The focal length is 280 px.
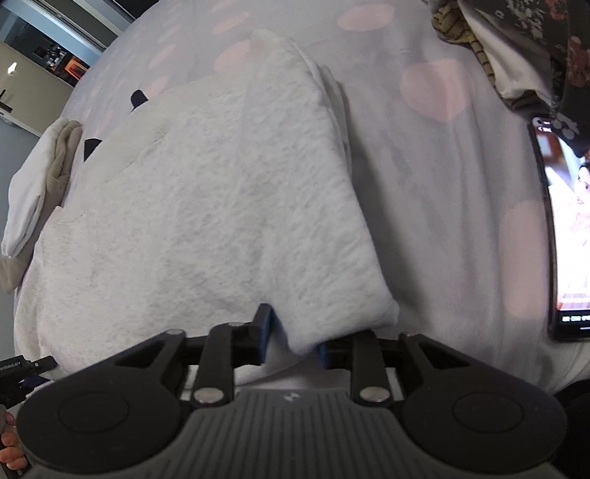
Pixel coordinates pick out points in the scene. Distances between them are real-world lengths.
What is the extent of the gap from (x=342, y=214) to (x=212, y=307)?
100 millimetres

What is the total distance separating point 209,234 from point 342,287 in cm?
10.0

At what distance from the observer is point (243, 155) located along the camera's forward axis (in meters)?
0.15

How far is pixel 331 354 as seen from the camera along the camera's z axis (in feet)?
0.27

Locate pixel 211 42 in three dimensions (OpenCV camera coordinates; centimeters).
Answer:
(-12.9, -30.8, 34.8)

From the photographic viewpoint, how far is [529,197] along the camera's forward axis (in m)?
0.13

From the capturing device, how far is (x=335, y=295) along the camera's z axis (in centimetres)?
9.5

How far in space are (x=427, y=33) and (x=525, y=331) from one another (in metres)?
0.26

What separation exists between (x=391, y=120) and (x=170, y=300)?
0.19 metres

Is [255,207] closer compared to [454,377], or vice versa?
[454,377]

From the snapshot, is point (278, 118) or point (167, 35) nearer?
point (278, 118)

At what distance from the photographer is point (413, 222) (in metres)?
0.15

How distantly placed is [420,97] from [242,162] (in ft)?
0.46

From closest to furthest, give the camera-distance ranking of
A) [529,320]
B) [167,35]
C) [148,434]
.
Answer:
1. [148,434]
2. [529,320]
3. [167,35]

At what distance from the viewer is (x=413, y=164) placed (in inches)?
6.42

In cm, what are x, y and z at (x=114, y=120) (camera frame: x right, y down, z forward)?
(-33.5, -22.3, 41.3)

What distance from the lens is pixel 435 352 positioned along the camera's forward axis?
0.236 ft

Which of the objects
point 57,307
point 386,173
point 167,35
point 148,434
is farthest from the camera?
point 167,35

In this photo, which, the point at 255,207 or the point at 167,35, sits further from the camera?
the point at 167,35

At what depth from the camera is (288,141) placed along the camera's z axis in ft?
0.43

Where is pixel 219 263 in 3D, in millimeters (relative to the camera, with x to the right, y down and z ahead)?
(-44, 14, 160)

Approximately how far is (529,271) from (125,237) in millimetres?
315

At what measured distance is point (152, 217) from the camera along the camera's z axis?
22.3 cm
